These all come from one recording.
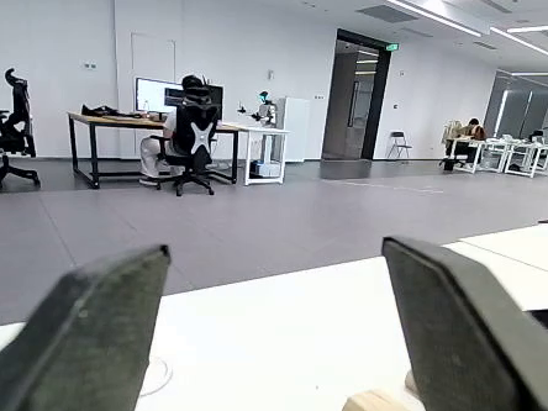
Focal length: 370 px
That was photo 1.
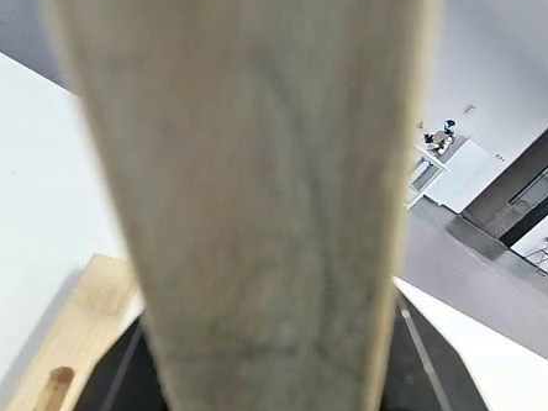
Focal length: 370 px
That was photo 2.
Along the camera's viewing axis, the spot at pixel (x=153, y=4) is 0.04 m out.
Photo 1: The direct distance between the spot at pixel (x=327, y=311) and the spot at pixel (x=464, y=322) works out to 0.45 m.
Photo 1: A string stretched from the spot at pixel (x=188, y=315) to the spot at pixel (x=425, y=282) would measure 0.40 m.
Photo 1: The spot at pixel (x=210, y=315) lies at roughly 0.45 m from the camera.
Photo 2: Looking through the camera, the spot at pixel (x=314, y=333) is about 0.05 m away.
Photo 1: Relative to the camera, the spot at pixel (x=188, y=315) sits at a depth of 0.44 m.
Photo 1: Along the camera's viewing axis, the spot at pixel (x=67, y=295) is 0.06 m out.
